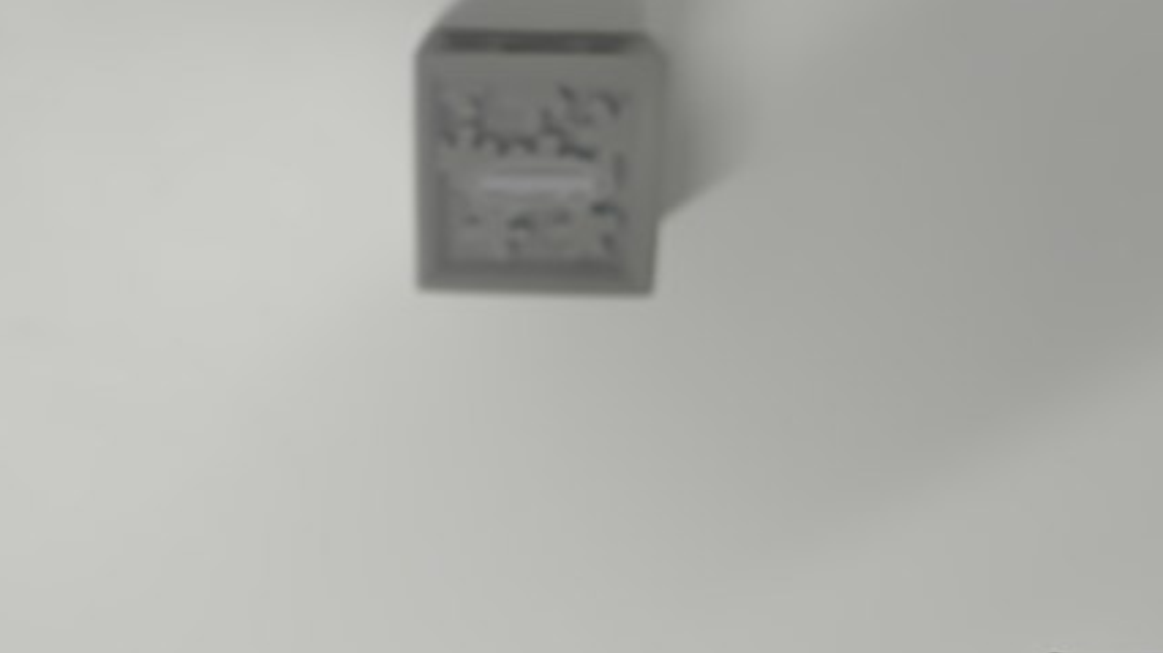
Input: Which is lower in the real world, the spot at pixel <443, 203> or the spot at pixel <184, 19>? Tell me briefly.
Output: It's the spot at pixel <184, 19>.
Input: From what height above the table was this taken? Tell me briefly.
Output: The camera is at 35.3 cm.
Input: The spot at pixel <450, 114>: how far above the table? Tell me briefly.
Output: Its height is 5.2 cm.
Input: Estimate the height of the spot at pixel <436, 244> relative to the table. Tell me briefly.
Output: Its height is 5.2 cm.
